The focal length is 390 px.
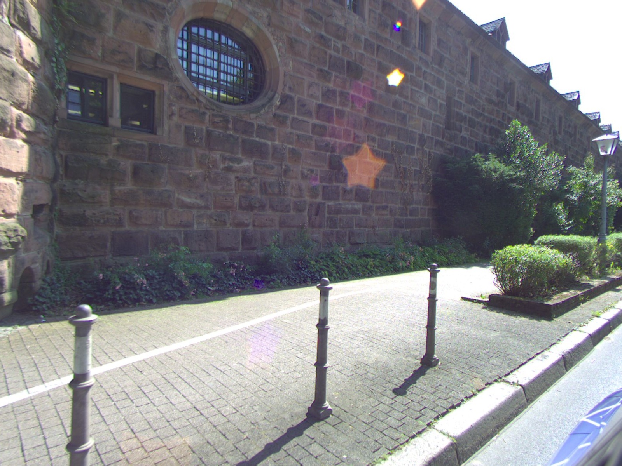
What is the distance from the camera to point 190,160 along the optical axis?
7.44m

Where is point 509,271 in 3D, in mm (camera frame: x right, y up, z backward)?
(3161, -589, -6408)

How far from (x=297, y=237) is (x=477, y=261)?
6735mm

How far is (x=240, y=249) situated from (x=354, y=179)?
4252 millimetres

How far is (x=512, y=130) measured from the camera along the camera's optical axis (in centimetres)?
1632

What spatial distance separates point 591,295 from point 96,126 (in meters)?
8.89

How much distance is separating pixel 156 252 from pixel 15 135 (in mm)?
2648

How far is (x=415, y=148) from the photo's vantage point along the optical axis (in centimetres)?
1322

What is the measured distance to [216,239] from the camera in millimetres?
7978

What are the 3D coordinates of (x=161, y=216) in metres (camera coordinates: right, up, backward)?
(-2.81, 0.29, -7.06)

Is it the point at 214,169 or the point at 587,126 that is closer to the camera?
the point at 214,169

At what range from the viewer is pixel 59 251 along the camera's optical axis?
5.89 meters

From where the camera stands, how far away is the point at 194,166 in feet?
24.7

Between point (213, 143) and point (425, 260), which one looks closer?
point (213, 143)

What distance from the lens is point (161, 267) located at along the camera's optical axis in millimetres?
6702

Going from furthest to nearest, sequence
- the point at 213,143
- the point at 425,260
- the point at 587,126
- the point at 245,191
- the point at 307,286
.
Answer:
the point at 587,126
the point at 425,260
the point at 245,191
the point at 213,143
the point at 307,286

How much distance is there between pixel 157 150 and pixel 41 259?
9.14 feet

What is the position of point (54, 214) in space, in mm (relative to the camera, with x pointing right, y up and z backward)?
(-4014, 279, -5774)

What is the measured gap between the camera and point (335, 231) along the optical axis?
10.6m

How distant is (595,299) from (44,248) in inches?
341

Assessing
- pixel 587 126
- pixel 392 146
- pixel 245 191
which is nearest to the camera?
pixel 245 191

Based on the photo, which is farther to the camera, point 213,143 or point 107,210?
point 213,143

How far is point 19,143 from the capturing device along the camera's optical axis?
4198mm
